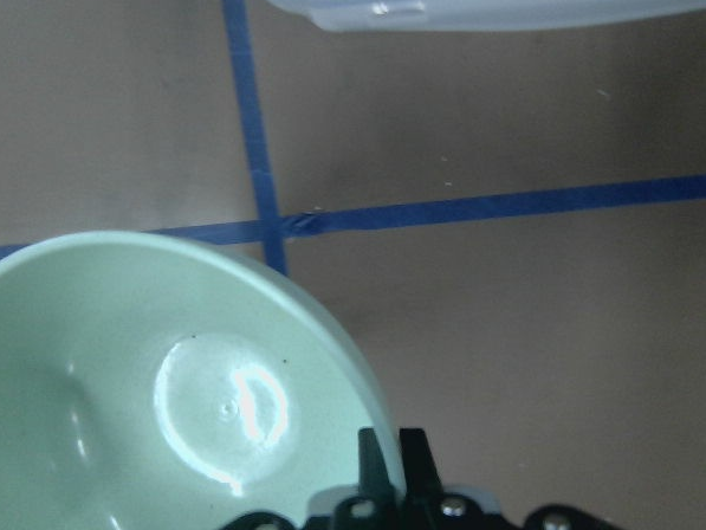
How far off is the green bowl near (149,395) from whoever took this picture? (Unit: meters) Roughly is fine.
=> About 0.21 meters from the camera.
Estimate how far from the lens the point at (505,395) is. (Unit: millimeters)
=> Close to 254 millimeters.
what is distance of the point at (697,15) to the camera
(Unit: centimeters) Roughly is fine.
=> About 21 centimeters.
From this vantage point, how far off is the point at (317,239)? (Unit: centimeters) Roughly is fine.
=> Approximately 25 centimeters.
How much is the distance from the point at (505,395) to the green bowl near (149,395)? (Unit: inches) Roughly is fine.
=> It comes to 6 inches.
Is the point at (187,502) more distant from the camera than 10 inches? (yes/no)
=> no
